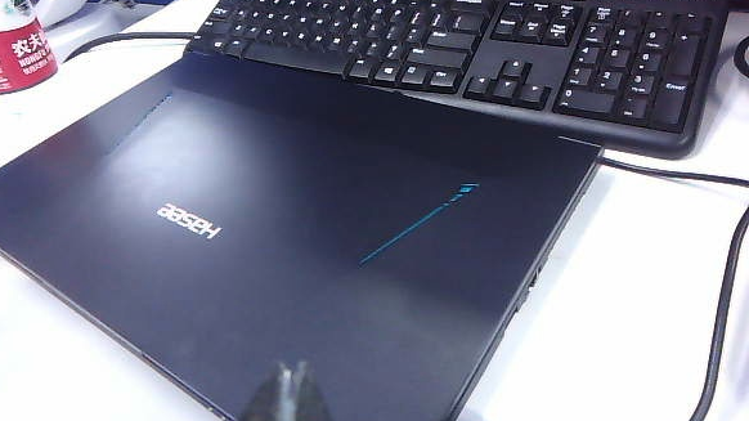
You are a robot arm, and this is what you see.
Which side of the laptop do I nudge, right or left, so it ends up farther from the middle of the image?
Right.
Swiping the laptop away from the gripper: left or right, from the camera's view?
Left.
